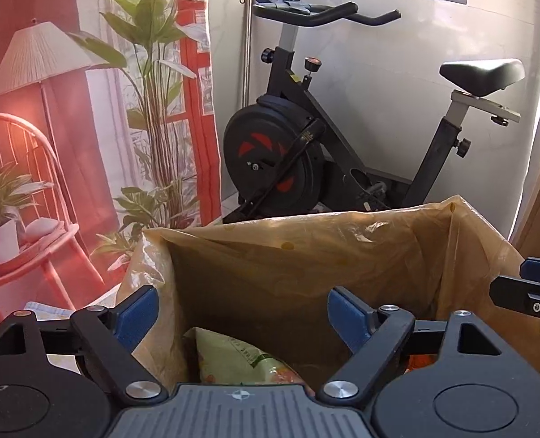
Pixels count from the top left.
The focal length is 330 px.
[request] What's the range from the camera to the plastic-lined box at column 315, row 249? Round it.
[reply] 29 centimetres or so.
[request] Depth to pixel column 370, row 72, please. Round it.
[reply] 113 centimetres.
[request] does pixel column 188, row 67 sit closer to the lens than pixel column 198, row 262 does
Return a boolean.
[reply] false
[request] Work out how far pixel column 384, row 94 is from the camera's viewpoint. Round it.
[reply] The depth is 114 centimetres.
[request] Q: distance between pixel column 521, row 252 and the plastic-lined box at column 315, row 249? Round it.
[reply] About 51 centimetres, straight-line.
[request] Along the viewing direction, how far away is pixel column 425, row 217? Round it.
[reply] Roughly 30 centimetres.
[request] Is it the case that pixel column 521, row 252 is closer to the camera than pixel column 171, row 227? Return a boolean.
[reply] true
